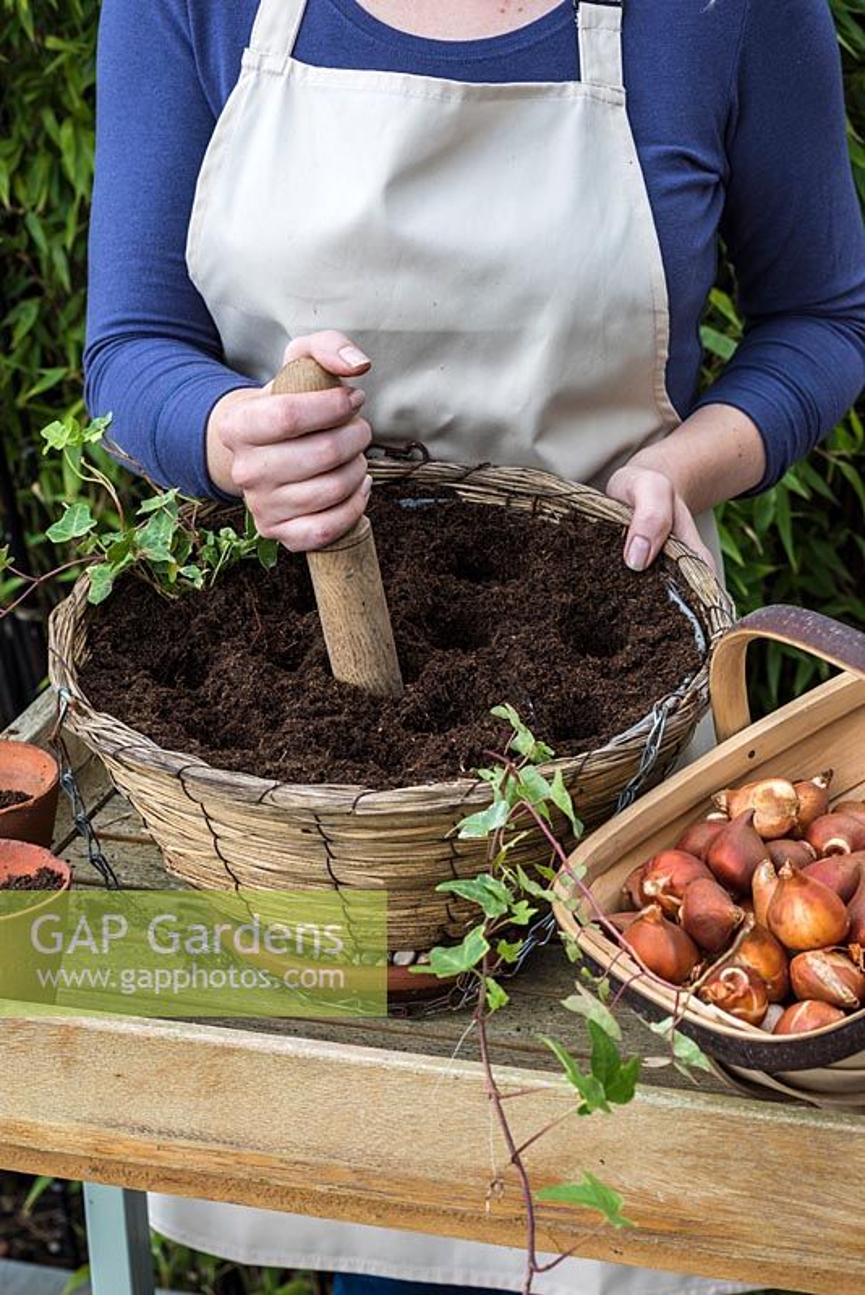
Q1. What's the depth to the wicker hanging basket, in m?
A1. 1.28 meters

Q2. I need to know which is nearer the camera, the spot at pixel (349, 415) or the spot at pixel (559, 170).
A2. The spot at pixel (349, 415)

Q3. The wooden dibber is how far from the camera, in m?
A3. 1.42 meters

Q4. distance camera the spot at pixel (172, 136)
Measure in m.
A4. 1.66 meters

Q5. depth of the spot at pixel (344, 256)
Measure in m.
A5. 1.61 meters

